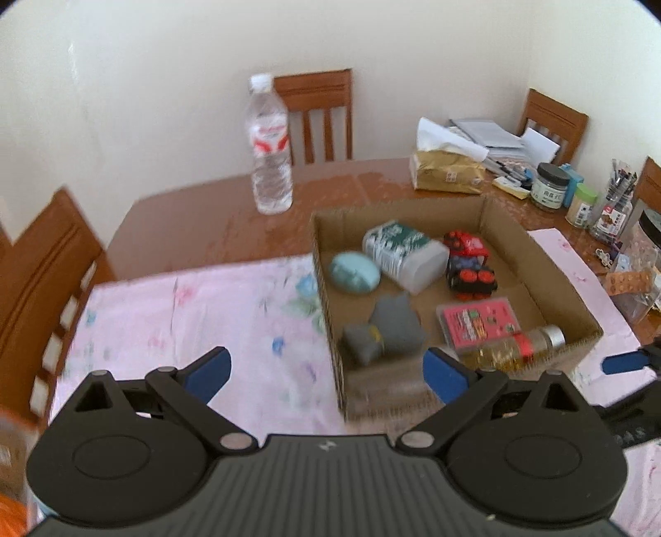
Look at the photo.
- Please report the distance between the lens and the surface at (240, 248). In centimetres, please.
- 42.6 cm from the camera.
- Relative to the camera, is the surface at (219, 46) nearer than the surface at (522, 291)?
- no
- I'm checking: the surface at (191, 233) further than 100 cm from the camera?
- no
- What is the range offset of the surface at (172, 185) behind the surface at (380, 419)? In centimetres, please.
- By about 102.0 cm.
- How distant is the surface at (219, 46) from the surface at (380, 419)? In centimetres, please.
- approx 123.5 cm
- Measure the surface at (566, 302) to the surface at (240, 248), straight line. In centimetres, please.
- They're about 41.6 cm apart.
